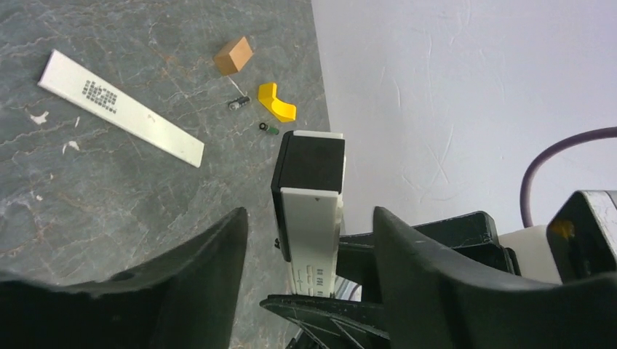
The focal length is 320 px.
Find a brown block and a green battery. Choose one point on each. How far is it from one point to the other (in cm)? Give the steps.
Brown block: pixel (232, 57), depth ≈ 36.5 cm
Green battery: pixel (268, 129), depth ≈ 46.6 cm
Offset across the image ≈ 7.4 cm
Depth offset = 46.6 - 36.5 = 10.1 cm
Total distance = √(offset across the image² + depth offset²) = √(7.4² + 10.1²) = 12.5 cm
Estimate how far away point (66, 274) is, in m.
0.209
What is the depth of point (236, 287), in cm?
12.6
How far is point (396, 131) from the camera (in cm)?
74.5
